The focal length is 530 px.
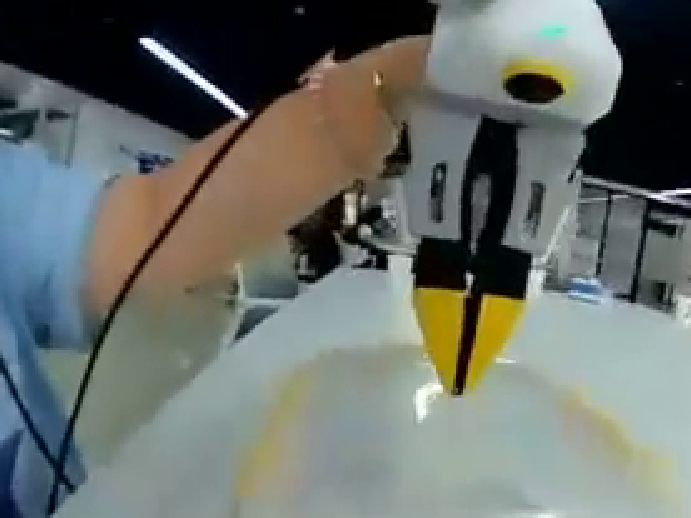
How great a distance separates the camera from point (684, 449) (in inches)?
14.06

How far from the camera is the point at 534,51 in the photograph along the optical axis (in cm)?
17.0

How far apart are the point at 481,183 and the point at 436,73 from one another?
0.198 ft

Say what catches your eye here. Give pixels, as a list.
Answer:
- storage box [451,476]

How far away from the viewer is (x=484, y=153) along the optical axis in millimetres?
238

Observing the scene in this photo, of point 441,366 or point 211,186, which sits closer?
point 441,366

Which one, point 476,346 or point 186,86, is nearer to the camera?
point 476,346

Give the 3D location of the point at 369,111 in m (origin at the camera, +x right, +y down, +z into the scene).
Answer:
(0.010, -0.086, 0.300)

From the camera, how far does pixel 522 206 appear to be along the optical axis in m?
0.227

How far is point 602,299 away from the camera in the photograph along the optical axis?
1.612 m

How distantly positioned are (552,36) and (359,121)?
0.496 feet

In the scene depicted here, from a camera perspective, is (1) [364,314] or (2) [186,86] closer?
(1) [364,314]

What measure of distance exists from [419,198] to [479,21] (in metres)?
0.082

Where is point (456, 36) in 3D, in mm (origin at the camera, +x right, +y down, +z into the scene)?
(37, -87, 189)

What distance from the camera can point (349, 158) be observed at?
320 mm

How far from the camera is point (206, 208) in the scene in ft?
1.160

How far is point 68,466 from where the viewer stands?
14.00 inches

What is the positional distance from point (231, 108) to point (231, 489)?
6387 mm
